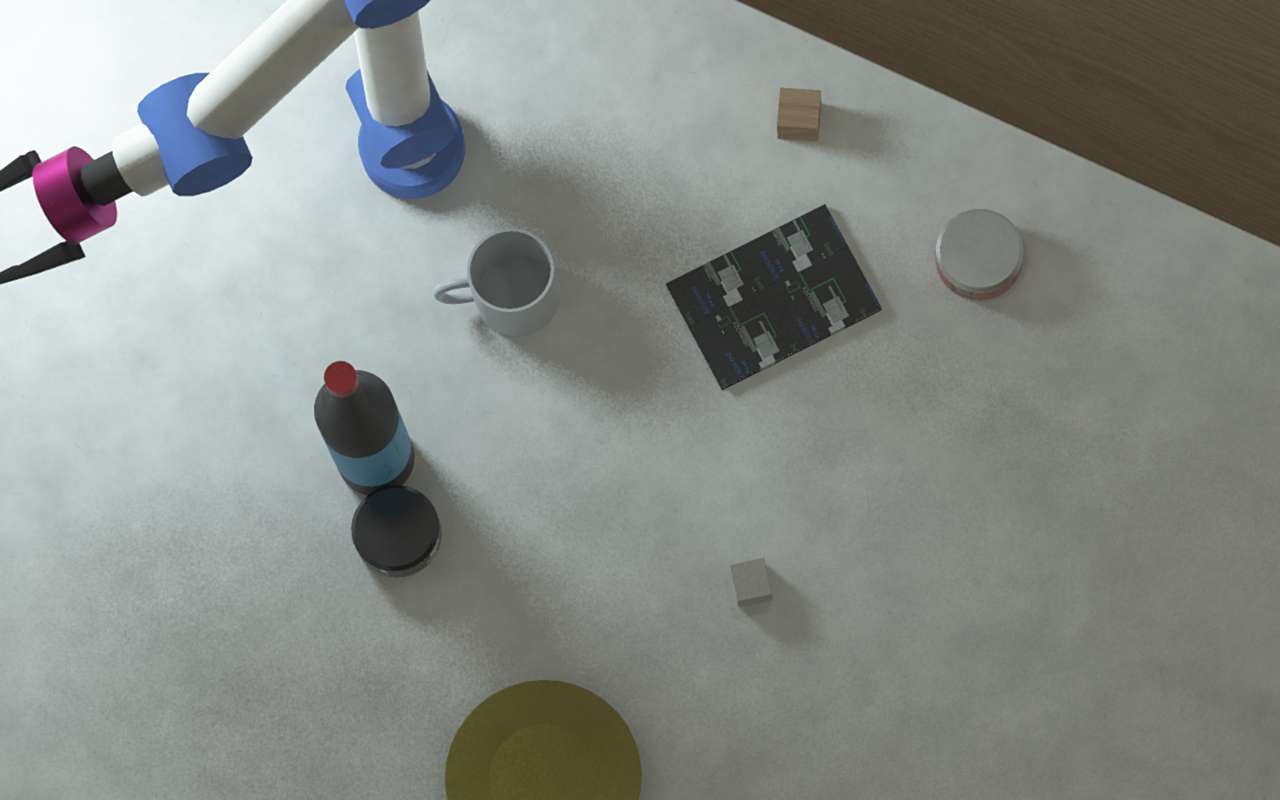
In the actual world, the mug @ (x=508, y=283) is how far from the can @ (x=979, y=254)? Roughly is fine. Reply in plain English.

Close to 46 cm.

At what distance from the camera does the block @ (x=799, y=114) appear? Roughly is fine. Reply in plain English.

Looks like 446 cm.

Give me the depth of the mug @ (x=508, y=283). Roughly is fine. Reply in plain English.

447 cm from the camera.

Give an estimate of the distance between point (x=362, y=69) and the block @ (x=799, y=114). Roughly is fine. Reply in plain English.

approx 47 cm

What's the z-distance of the can @ (x=979, y=254) from the camera? Roughly is fine. Reply in plain English.

I'd estimate 442 cm.

